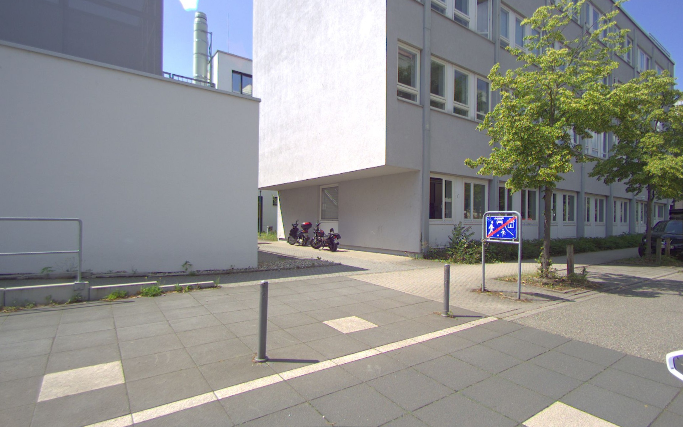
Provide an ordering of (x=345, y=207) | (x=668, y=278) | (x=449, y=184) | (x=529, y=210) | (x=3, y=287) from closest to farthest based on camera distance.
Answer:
(x=3, y=287), (x=668, y=278), (x=449, y=184), (x=345, y=207), (x=529, y=210)

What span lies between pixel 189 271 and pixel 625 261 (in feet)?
47.5

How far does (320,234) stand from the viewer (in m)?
16.1

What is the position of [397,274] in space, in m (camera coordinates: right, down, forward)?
(1.33, 1.39, 8.70)

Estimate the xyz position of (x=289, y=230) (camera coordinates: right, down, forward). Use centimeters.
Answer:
(-296, 77, 1910)

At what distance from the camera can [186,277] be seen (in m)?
7.70

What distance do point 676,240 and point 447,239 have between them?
878 centimetres

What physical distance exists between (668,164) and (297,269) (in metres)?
12.2

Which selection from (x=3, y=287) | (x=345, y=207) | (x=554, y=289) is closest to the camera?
(x=3, y=287)

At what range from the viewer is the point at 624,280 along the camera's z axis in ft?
28.7

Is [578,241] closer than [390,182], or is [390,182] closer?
[390,182]

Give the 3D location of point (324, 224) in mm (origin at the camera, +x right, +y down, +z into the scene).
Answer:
(-981, 433, 18053)

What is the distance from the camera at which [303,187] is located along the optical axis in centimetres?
1957

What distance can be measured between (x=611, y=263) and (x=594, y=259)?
2.50ft

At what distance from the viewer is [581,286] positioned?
7630 mm

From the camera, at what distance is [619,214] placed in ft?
84.7

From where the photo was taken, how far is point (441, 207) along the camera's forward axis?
14010mm

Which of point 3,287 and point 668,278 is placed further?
point 668,278

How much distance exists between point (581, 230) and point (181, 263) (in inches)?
905

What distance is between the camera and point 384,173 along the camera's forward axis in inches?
559

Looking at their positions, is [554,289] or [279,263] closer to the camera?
[554,289]

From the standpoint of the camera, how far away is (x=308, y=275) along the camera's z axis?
27.1 ft

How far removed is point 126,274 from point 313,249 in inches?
351
